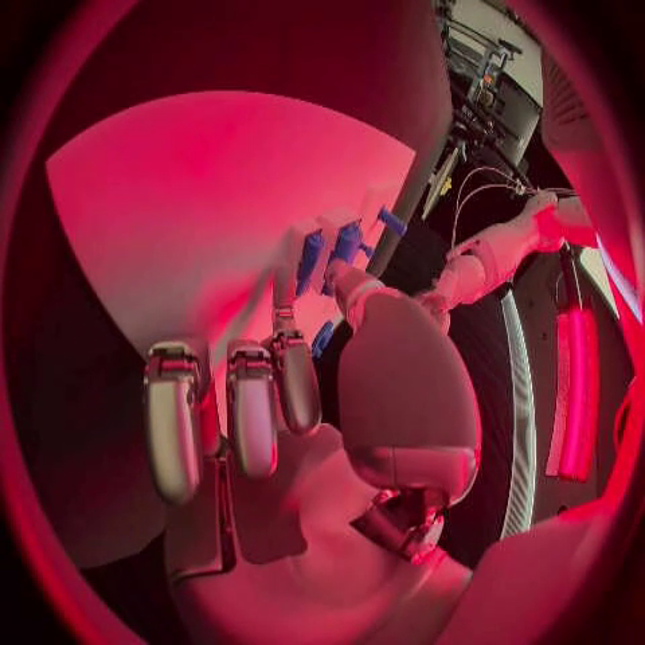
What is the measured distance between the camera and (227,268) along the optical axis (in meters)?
0.096

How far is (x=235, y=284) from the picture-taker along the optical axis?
0.356 feet

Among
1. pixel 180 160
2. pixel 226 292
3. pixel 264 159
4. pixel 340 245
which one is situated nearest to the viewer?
pixel 180 160

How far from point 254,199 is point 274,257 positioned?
0.143 ft

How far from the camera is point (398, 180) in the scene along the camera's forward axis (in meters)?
0.235

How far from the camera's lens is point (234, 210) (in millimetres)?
79

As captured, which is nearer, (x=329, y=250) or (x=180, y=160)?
(x=180, y=160)

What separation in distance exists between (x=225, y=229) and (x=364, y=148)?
13.2cm

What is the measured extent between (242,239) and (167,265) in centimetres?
4.3

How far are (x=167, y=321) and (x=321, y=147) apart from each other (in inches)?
4.88

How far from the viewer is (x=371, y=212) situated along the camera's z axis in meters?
0.218

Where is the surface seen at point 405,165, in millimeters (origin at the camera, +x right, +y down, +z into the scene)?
(138, -197, 225)

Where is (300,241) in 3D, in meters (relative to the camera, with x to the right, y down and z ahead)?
(-0.012, -0.046, 0.122)

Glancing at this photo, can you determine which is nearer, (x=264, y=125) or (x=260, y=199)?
(x=264, y=125)

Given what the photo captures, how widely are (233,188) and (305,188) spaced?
5.4 cm

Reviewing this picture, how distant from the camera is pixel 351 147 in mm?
116

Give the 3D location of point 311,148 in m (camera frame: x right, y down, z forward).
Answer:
(-0.004, -0.085, 0.091)

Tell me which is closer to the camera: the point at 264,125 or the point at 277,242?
the point at 264,125

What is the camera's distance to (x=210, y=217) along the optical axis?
70 mm

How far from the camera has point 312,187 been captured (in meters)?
0.113

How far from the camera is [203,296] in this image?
91mm

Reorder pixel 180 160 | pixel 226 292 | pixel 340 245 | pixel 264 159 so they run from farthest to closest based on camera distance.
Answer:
pixel 340 245, pixel 226 292, pixel 264 159, pixel 180 160
